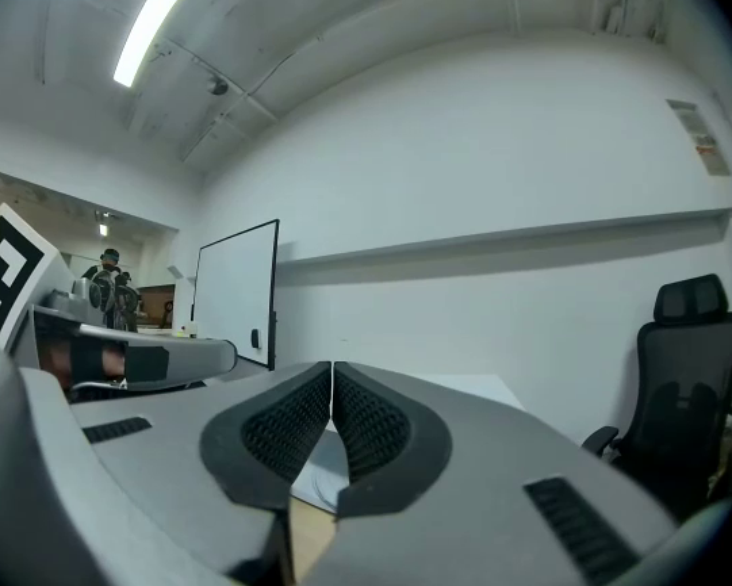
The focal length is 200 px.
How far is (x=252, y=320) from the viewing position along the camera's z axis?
1137 millimetres

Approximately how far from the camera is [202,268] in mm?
1558

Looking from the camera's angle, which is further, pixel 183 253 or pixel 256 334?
pixel 183 253

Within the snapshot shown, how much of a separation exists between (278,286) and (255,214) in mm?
660

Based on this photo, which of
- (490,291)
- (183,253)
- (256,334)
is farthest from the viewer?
(183,253)

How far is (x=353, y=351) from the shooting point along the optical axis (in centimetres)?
118.1

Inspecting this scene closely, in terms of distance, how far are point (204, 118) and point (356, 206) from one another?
7.878ft

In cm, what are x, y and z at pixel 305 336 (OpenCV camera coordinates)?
(-40.8, 30.1, 134.5)

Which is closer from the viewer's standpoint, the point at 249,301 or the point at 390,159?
the point at 390,159

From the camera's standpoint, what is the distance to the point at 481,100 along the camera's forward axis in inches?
30.21

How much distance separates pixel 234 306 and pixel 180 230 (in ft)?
6.961

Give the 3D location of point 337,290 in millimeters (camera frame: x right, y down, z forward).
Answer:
(-175, -15, 1255)

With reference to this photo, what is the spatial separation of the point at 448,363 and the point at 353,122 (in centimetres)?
156.6

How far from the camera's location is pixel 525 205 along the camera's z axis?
709 millimetres

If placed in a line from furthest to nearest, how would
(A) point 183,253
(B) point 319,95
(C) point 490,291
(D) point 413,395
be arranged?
(A) point 183,253, (B) point 319,95, (C) point 490,291, (D) point 413,395

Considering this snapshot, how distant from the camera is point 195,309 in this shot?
5.139 feet

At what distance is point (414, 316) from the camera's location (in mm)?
1045

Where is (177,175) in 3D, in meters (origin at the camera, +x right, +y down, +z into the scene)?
(-2.685, -1.644, 1.907)

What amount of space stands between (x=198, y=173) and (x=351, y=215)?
302.3cm

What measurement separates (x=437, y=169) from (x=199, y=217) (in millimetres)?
2924

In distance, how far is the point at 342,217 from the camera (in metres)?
1.094

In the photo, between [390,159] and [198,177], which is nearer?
[390,159]

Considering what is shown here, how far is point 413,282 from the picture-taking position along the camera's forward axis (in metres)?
1.057
